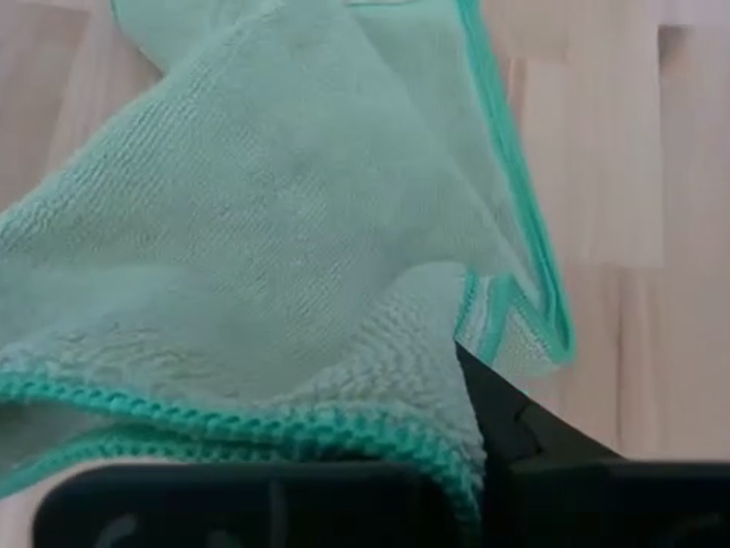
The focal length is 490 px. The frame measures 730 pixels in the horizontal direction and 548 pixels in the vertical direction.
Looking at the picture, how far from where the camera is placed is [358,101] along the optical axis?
20.2 cm

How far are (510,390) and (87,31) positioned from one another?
264mm

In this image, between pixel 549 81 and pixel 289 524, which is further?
pixel 549 81

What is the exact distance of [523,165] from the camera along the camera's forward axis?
22.5cm

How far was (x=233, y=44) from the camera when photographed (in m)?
0.194

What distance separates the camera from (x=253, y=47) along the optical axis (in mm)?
195

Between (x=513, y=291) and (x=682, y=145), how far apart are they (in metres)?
0.117

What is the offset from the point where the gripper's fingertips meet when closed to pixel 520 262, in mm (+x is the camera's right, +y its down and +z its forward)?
(52, -25, 98)

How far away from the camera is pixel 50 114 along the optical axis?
0.757 feet

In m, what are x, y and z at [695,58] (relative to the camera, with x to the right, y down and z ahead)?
(0.167, -0.109, 0.240)

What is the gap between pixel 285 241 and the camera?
18.1 cm

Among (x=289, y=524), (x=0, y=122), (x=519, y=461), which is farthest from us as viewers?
(x=0, y=122)

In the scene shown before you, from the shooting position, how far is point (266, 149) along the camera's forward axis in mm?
190

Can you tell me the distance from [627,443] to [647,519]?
192 millimetres

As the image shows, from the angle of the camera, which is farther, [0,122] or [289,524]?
[0,122]

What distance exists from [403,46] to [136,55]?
128mm

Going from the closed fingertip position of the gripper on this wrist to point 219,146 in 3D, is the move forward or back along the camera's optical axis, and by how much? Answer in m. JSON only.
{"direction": "forward", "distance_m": 0.076}

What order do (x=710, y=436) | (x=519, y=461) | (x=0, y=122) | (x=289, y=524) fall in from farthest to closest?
1. (x=0, y=122)
2. (x=710, y=436)
3. (x=519, y=461)
4. (x=289, y=524)

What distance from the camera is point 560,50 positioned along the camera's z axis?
0.240 m

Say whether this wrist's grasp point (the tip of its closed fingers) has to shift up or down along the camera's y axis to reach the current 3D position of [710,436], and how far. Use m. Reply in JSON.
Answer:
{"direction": "down", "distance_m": 0.048}

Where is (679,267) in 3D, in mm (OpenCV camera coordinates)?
(142, -3, 215)

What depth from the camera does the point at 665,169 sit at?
8.90 inches

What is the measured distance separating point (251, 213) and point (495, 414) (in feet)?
0.439

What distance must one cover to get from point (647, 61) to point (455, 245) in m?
0.148

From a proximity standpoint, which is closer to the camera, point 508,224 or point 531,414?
point 531,414

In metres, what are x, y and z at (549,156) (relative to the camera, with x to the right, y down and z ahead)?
(0.087, -0.055, 0.227)

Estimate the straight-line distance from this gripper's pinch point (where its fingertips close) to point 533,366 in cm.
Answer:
11.1
